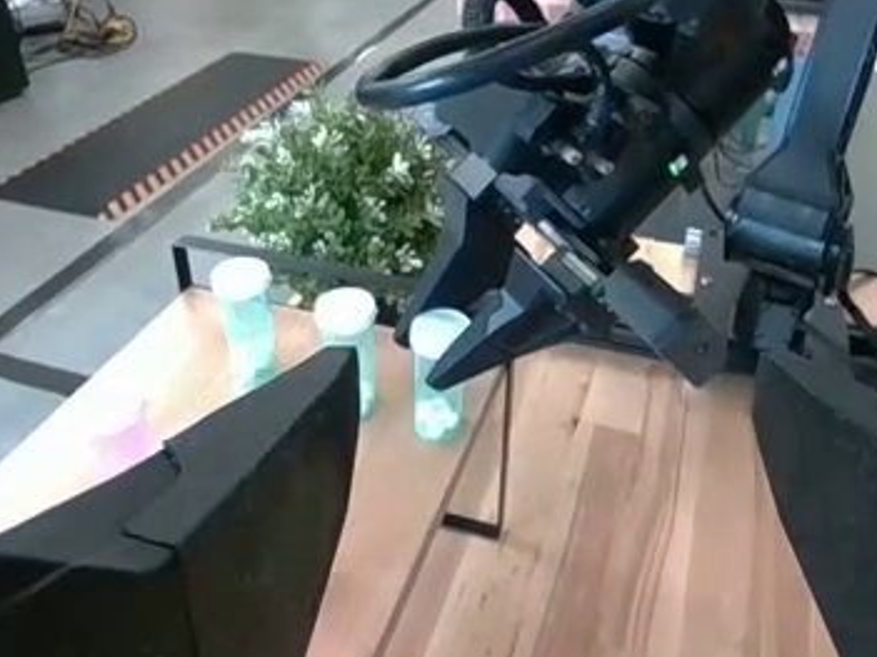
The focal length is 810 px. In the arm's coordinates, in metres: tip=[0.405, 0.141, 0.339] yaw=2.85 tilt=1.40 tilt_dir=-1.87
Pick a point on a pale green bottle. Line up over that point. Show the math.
Pale green bottle: at (438, 415)
Going straight down, the gripper lands: below the image
Error right in the image ≈ -0.038 m
Error up in the image ≈ 0.209 m
Image right, in the arm's axes = (cos(yaw), sin(yaw)) = (cos(2.85), sin(2.85)) = (-0.958, 0.287)
Image up, in the arm's axes = (-sin(yaw), cos(yaw)) = (-0.287, -0.958)
Move = error right × image right + error up × image up = -0.038 × (-0.958, 0.287) + 0.209 × (-0.287, -0.958) = (-0.024, -0.211) m
New position = tip + move = (0.405, 0.141) + (-0.024, -0.211) = (0.381, -0.070) m
Distance to move = √((-0.024)² + (-0.211)²) = 0.212 m
Lined up already (within 0.02 m)? 0.212 ≥ 0.02, so no
